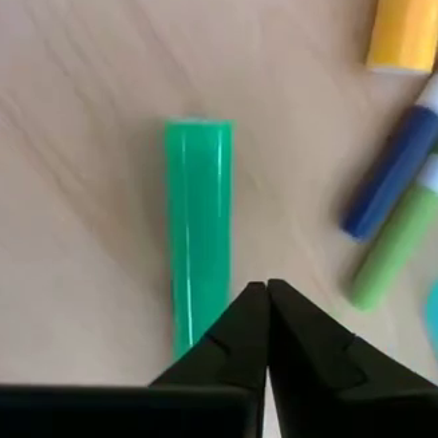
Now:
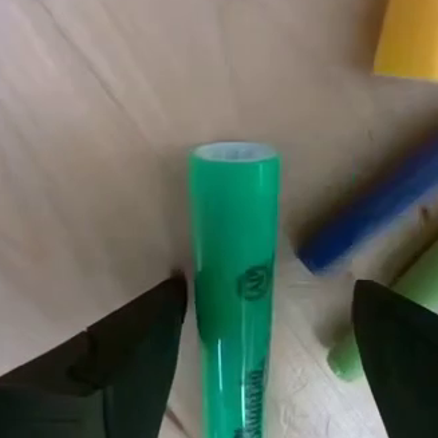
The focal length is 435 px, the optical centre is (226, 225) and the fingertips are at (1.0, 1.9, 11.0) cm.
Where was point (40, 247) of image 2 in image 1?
[121, 202]
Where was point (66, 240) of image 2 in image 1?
[142, 196]
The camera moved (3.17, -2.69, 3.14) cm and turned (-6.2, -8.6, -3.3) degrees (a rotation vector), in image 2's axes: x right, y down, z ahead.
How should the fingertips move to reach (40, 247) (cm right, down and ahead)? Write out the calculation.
Same point in image 1: (121, 202)
Lens distortion: small
Corrected for the turn = (121, 202) rotated by (6.2, 8.6, 3.3) degrees = (190, 151)
Disparity in x = 190 − 40 = 150 px
Pixels from centre = 190 − 226 = -36 px
Depth = (focal length × move right − pixels from centre × move ahead) / disparity = (435 × 3.17 − (-36) × 3.14) / 150 = (1378.95 − (-113.04)) / 150 = 1491.99 / 150 = 9.9 cm
Right of the camera = (x − centre x) × depth / focal length = (40 − 226) × 9.9 / 435 = -4.2 cm
Down from the camera = (y − centre y) × depth / focal length = (247 − 225) × 9.9 / 435 = 0.5 cm
From the fingertips = (right, down, depth) − fingertips = (-4.2, 0.5, 9.9) − (1.0, 1.9, 11.0) = (-5.2, -1.4, -1.1) cm
Between the fingers? no
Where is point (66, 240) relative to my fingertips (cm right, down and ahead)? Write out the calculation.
Same point in image 1: (142, 196)
Lens distortion: small
Corrected for the turn = (142, 196) rotated by (6.2, 8.6, 3.3) degrees = (211, 146)
Disparity in x = 211 − 66 = 145 px
Pixels from centre = 211 − 226 = -15 px
Depth = (focal length × move right − pixels from centre × move ahead) / disparity = (435 × 3.17 − (-15) × 3.14) / 145 = (1378.95 − (-47.1)) / 145 = 1426.05 / 145 = 9.8 cm
Right of the camera = (x − centre x) × depth / focal length = (66 − 226) × 9.8 / 435 = -3.6 cm
Down from the camera = (y − centre y) × depth / focal length = (240 − 225) × 9.8 / 435 = 0.3 cm
From the fingertips = (right, down, depth) − fingertips = (-3.6, 0.3, 9.8) − (1.0, 1.9, 11.0) = (-4.6, -1.6, -1.2) cm
Between the fingers? no
